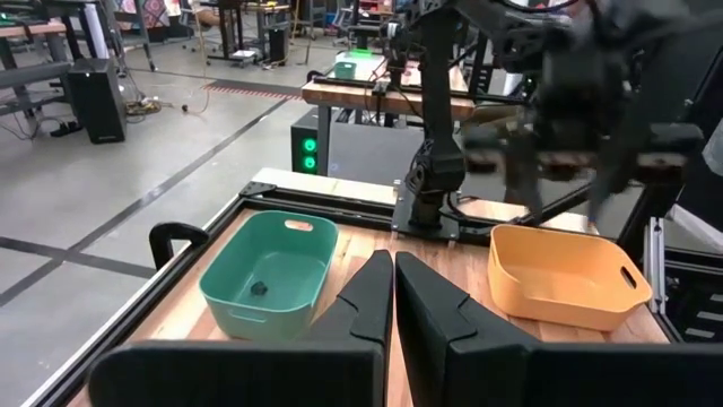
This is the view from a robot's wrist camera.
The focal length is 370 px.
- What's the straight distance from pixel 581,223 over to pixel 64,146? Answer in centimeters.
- About 381.6 centimeters, straight-line.
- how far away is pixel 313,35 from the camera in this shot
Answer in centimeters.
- Around 634.5 centimeters.
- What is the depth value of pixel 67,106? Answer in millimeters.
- Roughly 3561 millimeters.
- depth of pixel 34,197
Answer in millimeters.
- Depth: 2375 millimeters.
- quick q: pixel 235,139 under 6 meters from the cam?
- yep
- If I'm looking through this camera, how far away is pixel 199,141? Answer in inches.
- I'd estimate 131.4 inches.
